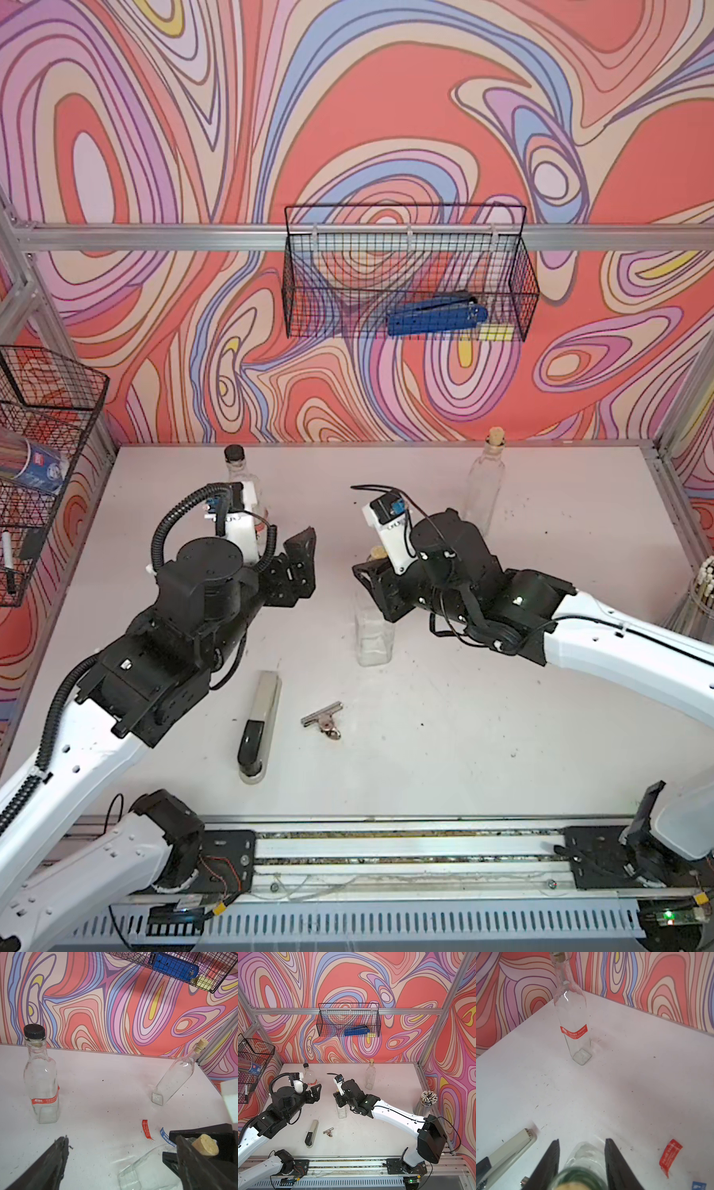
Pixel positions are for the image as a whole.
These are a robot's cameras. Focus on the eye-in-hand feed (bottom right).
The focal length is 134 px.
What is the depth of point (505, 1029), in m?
0.580
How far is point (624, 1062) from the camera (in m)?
0.403
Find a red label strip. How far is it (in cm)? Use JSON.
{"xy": [670, 1152], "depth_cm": 27.3}
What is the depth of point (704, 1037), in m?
0.405
